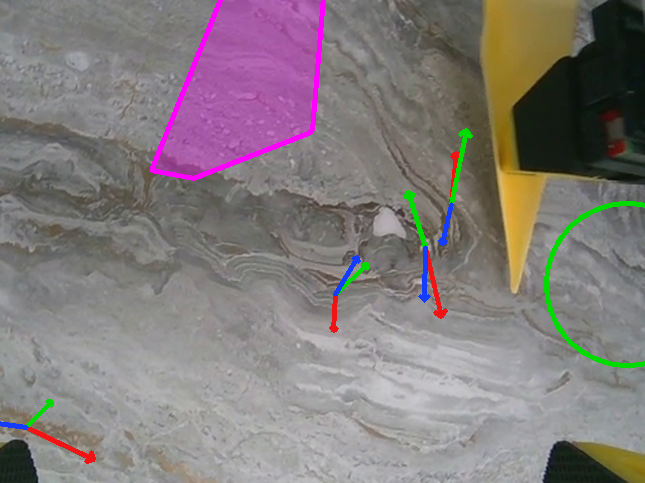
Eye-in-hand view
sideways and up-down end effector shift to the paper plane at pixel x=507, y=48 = right: 0.121 m, then up: 0.057 m
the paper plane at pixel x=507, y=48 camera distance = 0.296 m
